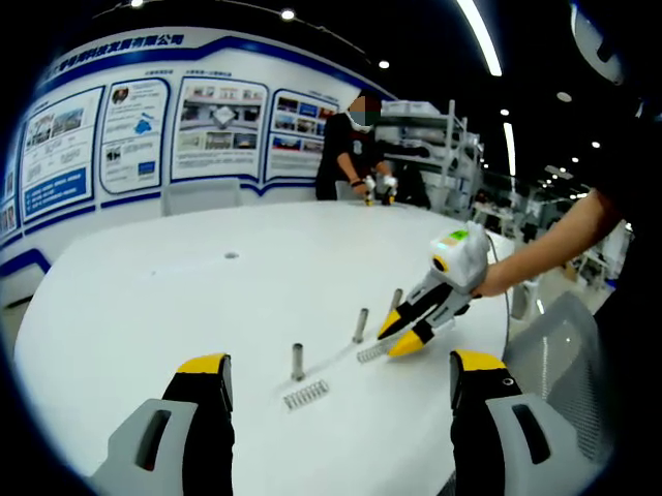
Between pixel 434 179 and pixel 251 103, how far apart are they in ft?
8.160

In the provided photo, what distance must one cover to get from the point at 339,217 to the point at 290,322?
757mm

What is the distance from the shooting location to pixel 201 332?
0.268 meters

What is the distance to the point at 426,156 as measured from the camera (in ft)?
7.112

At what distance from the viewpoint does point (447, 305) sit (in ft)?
0.850

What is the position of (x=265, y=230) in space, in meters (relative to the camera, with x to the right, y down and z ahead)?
(-0.246, -0.076, 0.721)

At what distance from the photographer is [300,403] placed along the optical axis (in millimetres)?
201

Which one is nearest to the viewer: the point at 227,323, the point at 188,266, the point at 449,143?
the point at 227,323

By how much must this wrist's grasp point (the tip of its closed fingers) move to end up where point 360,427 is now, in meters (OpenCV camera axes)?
(0.021, 0.127, 0.063)

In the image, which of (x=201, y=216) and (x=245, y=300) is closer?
(x=245, y=300)

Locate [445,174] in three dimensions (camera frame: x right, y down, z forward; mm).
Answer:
(1110, -813, 1961)

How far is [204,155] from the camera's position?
1.645 meters

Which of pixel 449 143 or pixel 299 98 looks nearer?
pixel 449 143

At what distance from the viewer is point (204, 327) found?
0.918 ft

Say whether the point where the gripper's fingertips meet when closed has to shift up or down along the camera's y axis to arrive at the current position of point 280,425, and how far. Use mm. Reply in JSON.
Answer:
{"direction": "down", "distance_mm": 120}

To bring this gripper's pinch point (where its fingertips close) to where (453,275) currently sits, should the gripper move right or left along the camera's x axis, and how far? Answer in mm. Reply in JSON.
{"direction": "right", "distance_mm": 141}

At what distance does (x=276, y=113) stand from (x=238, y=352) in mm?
2434

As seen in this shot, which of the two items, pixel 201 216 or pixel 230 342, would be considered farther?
pixel 201 216

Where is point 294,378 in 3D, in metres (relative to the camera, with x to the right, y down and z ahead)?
(-0.052, 0.153, 0.233)

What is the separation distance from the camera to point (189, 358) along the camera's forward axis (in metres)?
0.220

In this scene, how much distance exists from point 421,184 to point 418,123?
0.922m

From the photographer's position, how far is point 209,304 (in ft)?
1.087

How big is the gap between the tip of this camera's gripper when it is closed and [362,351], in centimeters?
19.3

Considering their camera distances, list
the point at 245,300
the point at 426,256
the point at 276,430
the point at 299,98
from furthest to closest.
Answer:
the point at 299,98 → the point at 426,256 → the point at 245,300 → the point at 276,430

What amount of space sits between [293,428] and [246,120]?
2379 millimetres

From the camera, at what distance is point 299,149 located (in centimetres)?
235.3

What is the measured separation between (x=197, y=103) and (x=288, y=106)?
1.023 m
